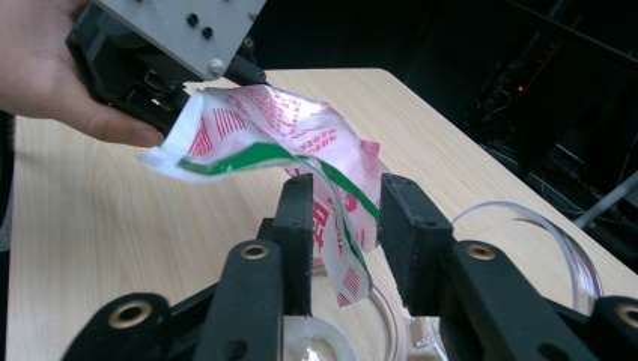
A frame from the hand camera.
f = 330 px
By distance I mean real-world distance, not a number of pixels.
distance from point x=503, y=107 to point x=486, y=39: 57.7 cm
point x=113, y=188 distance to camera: 30.9 cm
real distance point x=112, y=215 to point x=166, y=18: 23.1 cm
